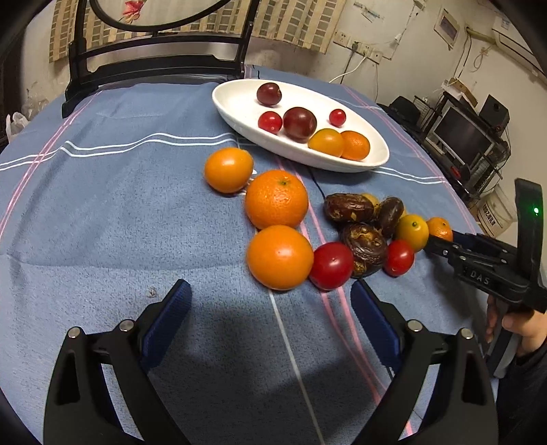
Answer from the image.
Q: Find a small mandarin. Give the pixel, then the depth in cm. (Use "not visible" if it's out of view.)
A: [356, 145], 21.9 cm
Q: Give the pixel coordinates of a yellow-orange tomato. (Use "not visible" if it's out of view.)
A: [327, 142]
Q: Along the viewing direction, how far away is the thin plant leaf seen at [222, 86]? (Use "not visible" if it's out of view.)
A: not visible
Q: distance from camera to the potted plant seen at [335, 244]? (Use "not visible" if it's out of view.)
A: not visible
Q: the depth at the red tomato seen at [332, 266]? (Use "not visible" if it's out of view.)
A: 12.3 cm.
